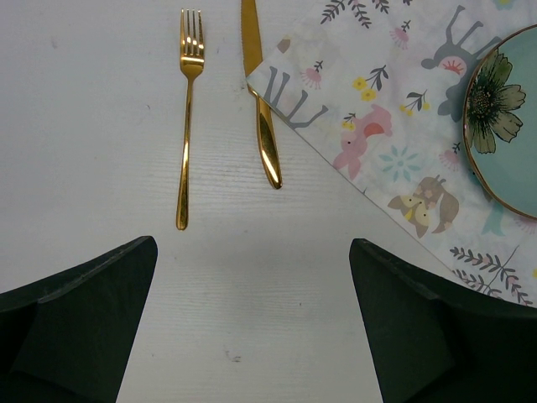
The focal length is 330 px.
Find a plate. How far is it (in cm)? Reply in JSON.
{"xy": [500, 102], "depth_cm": 32.9}
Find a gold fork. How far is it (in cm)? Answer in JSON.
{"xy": [193, 45], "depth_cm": 32.3}
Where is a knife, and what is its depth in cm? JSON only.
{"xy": [252, 54], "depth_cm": 32.6}
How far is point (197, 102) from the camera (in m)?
0.33
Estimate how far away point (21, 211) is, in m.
0.32
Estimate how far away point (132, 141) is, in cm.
32.4
